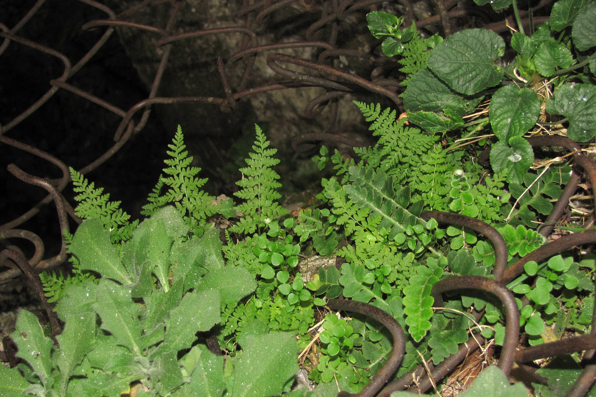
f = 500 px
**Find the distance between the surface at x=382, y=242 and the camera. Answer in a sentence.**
The surface at x=382, y=242 has a depth from the camera of 23.9 cm.

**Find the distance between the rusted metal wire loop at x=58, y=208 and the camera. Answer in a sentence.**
The rusted metal wire loop at x=58, y=208 has a depth from the camera of 25.3 cm.

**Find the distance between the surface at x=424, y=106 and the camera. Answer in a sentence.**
The surface at x=424, y=106 has a depth from the camera of 25.0 cm.

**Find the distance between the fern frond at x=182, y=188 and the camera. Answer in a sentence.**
The fern frond at x=182, y=188 has a depth from the camera of 26.0 cm.

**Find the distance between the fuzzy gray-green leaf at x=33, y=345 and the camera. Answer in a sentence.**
The fuzzy gray-green leaf at x=33, y=345 has a depth from the camera of 21.7 cm.

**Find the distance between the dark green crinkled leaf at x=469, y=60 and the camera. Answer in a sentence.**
The dark green crinkled leaf at x=469, y=60 has a depth from the camera of 24.2 cm.

